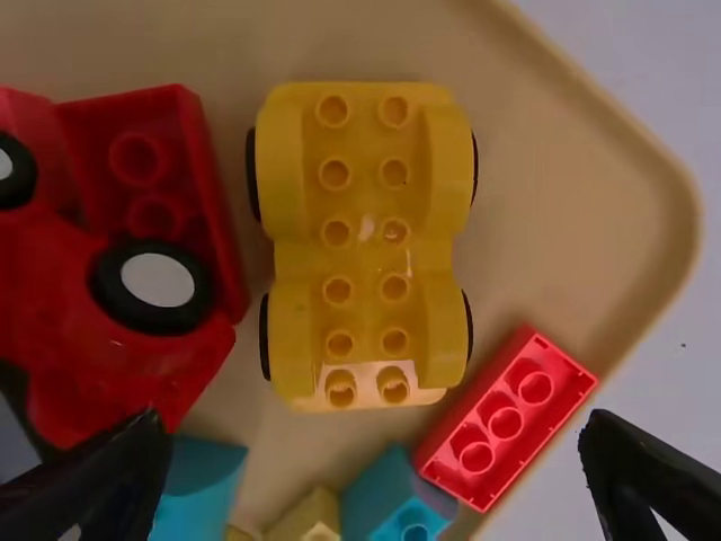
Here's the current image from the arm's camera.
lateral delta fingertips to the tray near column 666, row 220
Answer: 105 millimetres to the right
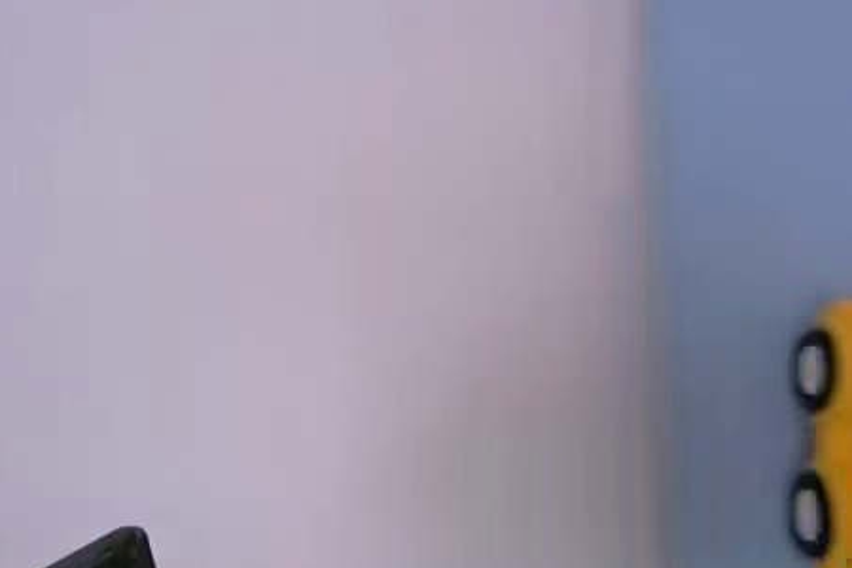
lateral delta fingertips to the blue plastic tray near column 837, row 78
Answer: 118 millimetres to the right
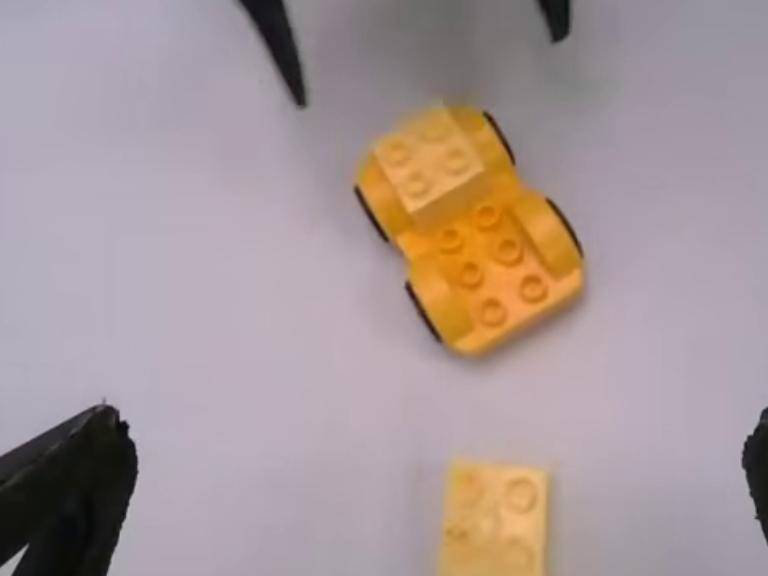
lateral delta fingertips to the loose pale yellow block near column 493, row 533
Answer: 19 millimetres to the right
